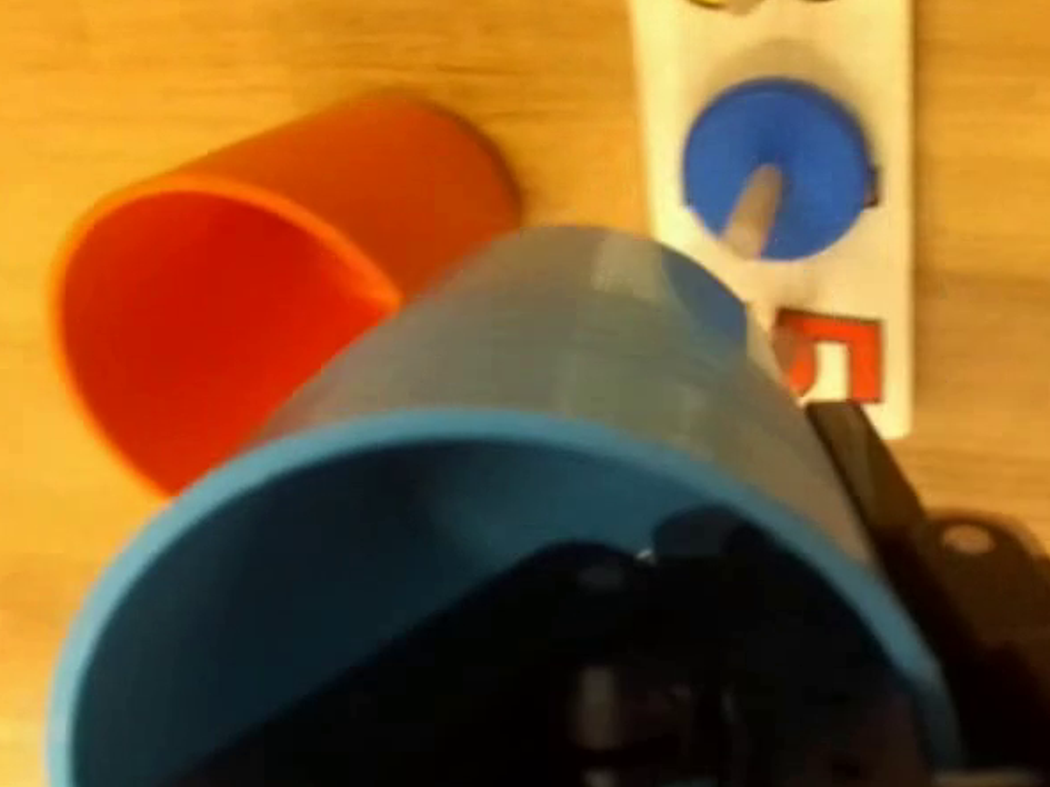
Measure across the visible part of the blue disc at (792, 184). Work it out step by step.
True size ≈ 3.8 cm
Opposite edges: (709, 101), (843, 235)
Size in pixels = √((843 - 709)² + (235 - 101)²) = 190 px
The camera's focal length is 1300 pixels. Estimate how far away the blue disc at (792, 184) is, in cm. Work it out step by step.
Distance from the camera = focal length · true size / size in pixels = 1300 · 3.8 / 190 = 26.0 cm
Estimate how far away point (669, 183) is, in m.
0.28
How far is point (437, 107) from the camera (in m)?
0.29
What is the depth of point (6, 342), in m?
0.36
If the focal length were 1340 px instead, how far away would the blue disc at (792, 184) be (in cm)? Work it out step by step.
Distance from the camera = focal length · true size / size in pixels = 1340 · 3.8 / 190 = 26.8 cm
